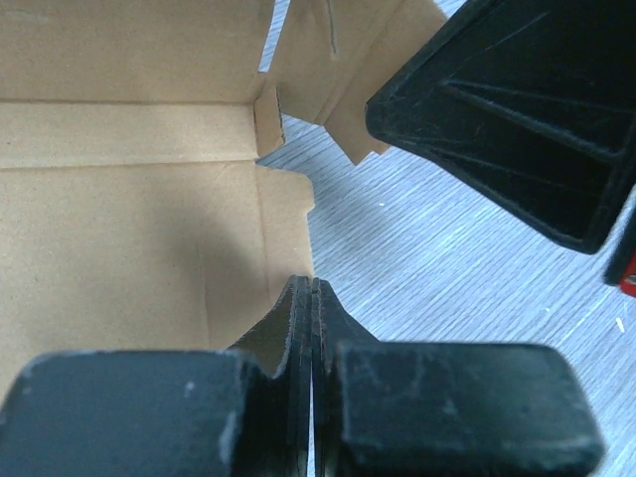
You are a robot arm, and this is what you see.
<question>Nearer to camera: point [28, 358], or point [559, 337]? Tell me briefly.</question>
<answer>Weighing point [28, 358] against point [559, 337] for camera distance, the nearer is point [28, 358].</answer>
<question>Is point [493, 163] more remote from the camera than point [283, 269]? True or false?</question>
<answer>false</answer>
<question>Point [216, 260] is how far from the camera? Tell me briefly.</question>
<answer>The range from the camera to point [216, 260] is 155 mm.</answer>
<question>distance camera point [139, 139]
Tell me briefly.</question>
<answer>Seen from the camera, point [139, 139] lies at a depth of 148 mm.</answer>
